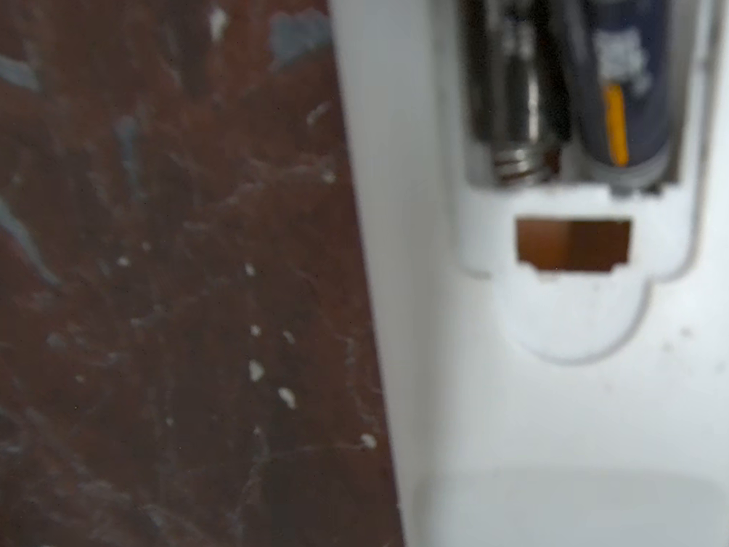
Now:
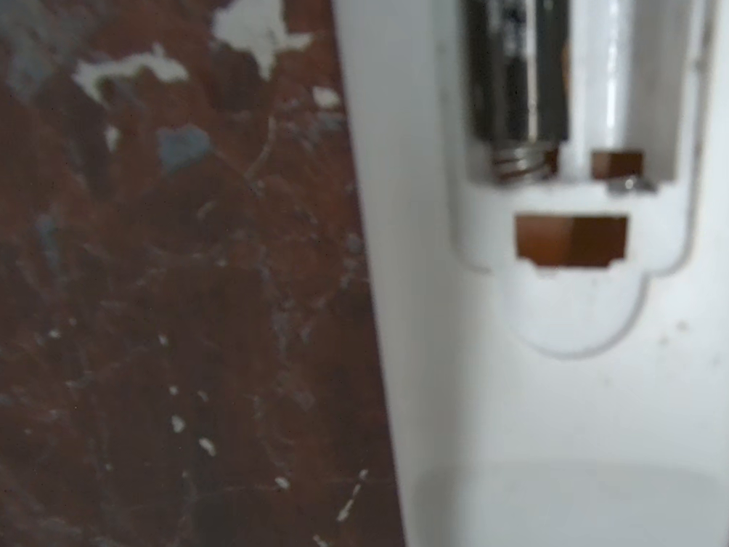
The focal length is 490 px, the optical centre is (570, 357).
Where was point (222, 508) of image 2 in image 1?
[296, 470]
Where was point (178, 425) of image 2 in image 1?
[256, 372]
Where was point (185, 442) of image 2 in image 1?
[262, 393]
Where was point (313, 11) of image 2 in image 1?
out of view
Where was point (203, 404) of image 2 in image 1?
[288, 348]
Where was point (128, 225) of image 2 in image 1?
[225, 131]
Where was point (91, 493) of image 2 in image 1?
[146, 452]
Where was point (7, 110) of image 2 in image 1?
out of view
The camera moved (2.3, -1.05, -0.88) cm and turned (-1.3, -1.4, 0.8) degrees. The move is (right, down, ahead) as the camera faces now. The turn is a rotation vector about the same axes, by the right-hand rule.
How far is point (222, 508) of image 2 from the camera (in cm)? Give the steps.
Match in image 1: (296, 470)
Lens distortion: small, but non-square pixels can throw off triangulation
Depth by eye ≈ 9.7 cm
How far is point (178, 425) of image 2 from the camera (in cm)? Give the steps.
Match in image 1: (256, 372)
Lens distortion: small
With the camera's turn undone = (256, 372) rotated by (1.3, 1.4, -0.8) degrees = (273, 365)
Shift in x = 273 - 178 = 95 px
Pixels from centre = 273 - 570 = -297 px
Depth = (focal length * move right - pixels from centre * move ahead) / shift = (490 * 2.3 - (-297) * (-0.88)) / 95 = (1127 - 261.36) / 95 = 865.64 / 95 = 9.1 cm
